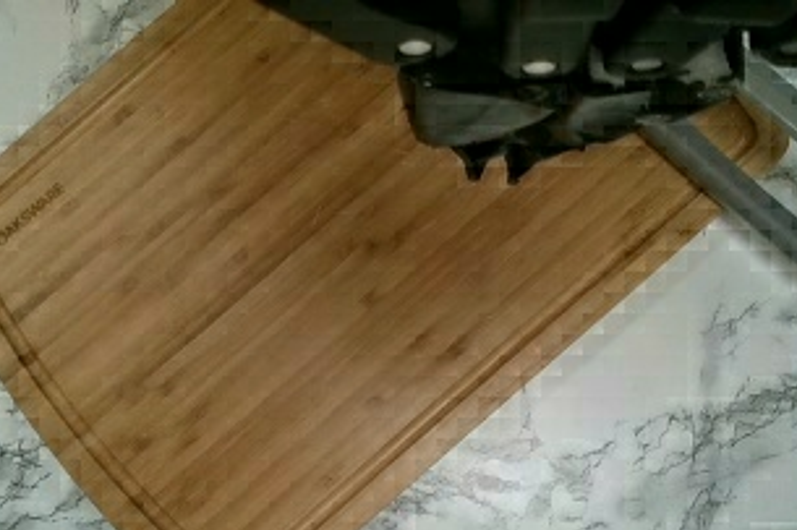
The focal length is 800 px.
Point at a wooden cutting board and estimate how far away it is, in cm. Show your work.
Position in the image: (312, 301)
Opposite edges: (131, 44), (469, 428)
Apparent span = sqrt((469 - 131)**2 + (428 - 44)**2) = 512 px
True span ~ 30.1 cm
Depth = focal length * true span / apparent span = 800 * 30.1 / 512 = 47.0 cm
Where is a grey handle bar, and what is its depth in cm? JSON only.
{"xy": [764, 218], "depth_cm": 40.5}
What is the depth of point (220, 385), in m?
0.441
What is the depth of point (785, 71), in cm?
44.7
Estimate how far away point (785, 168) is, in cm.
43.8
